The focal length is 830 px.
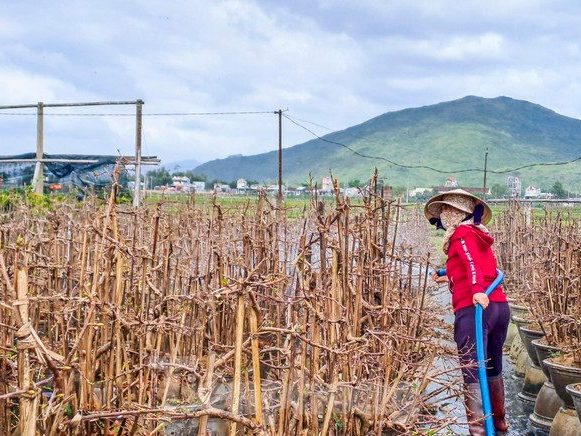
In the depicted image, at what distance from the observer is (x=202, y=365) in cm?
526

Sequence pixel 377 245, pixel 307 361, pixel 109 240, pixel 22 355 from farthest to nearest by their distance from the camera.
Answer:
pixel 377 245
pixel 307 361
pixel 109 240
pixel 22 355

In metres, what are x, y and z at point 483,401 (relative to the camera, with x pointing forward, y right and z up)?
(5.76, 1.33, -1.27)

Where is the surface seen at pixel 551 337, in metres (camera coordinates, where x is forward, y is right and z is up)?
(7.34, 2.30, -1.05)

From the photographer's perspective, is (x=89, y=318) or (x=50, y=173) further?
(x=50, y=173)

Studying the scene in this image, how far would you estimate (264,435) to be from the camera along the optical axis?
297cm

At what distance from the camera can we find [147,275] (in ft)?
13.5

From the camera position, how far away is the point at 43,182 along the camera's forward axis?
16855 millimetres

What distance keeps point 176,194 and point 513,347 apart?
347 inches

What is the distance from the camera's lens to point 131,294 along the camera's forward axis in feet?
15.5

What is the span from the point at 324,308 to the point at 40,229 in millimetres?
3824

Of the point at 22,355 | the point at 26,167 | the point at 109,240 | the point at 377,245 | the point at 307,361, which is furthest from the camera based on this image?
the point at 26,167

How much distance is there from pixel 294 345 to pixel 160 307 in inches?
36.1

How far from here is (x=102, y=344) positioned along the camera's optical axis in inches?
166

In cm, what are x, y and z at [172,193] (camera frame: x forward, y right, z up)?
(1772, -251, 52)

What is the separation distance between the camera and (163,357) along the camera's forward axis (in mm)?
5283

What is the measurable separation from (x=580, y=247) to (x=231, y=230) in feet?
12.4

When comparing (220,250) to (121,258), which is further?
(220,250)

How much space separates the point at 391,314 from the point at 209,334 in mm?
1248

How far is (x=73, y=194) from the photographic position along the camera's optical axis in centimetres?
1283

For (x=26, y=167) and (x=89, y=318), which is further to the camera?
(x=26, y=167)

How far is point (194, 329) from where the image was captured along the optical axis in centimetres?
450

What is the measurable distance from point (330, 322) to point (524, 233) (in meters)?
9.61
